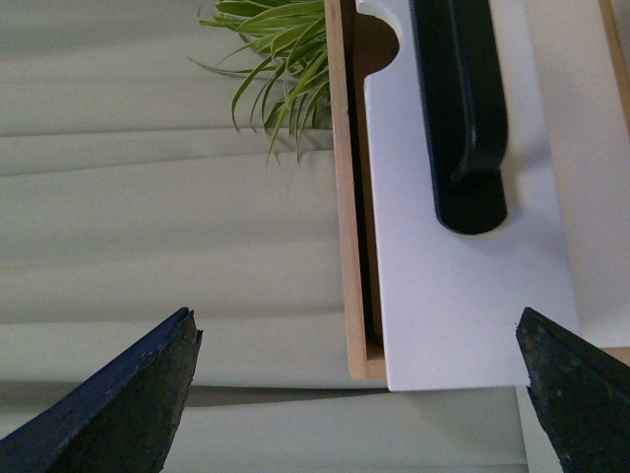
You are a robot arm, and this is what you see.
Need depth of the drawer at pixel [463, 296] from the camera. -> Approximately 15.9 centimeters.
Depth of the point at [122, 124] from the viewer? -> Approximately 57.5 centimeters.
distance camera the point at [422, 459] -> Approximately 44.8 centimeters.
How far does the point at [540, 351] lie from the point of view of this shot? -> Approximately 9.0 centimeters.
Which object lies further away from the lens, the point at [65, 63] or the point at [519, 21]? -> The point at [65, 63].
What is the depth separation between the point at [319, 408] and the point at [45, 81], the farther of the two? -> Approximately 14.5 centimeters.
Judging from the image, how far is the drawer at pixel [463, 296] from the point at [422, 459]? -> Approximately 37.3 centimeters.
